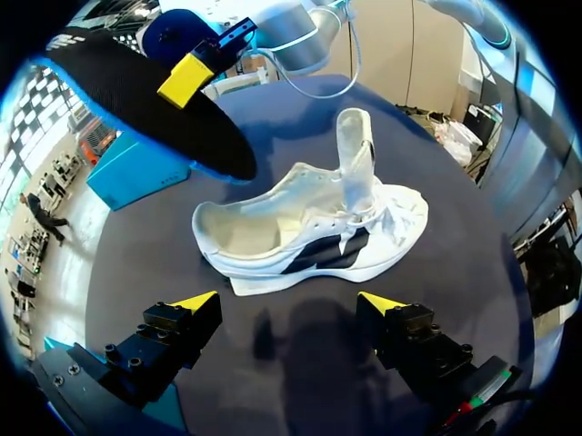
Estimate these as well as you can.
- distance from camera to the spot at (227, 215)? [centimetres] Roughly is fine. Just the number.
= 19
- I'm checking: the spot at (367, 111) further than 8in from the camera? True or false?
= True.
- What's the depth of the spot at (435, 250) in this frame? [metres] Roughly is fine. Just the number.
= 0.22
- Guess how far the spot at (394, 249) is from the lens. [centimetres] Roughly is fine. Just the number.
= 20
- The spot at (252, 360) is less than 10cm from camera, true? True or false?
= False.
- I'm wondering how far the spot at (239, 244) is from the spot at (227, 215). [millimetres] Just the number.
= 34
